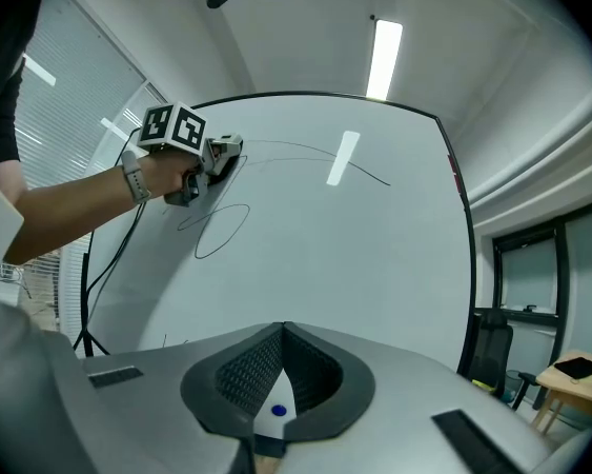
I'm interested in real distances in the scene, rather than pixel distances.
Going straight from the spot at pixel (369,243) to the spot at pixel (392,214) covers 3.2 inches.
In camera coordinates, the spot at pixel (197,106) has a depth of 16.0 inches.
In camera coordinates, the spot at pixel (195,123) has a depth of 7.2 inches.
The z-distance from the camera to the spot at pixel (299,273) is 10.8 inches.
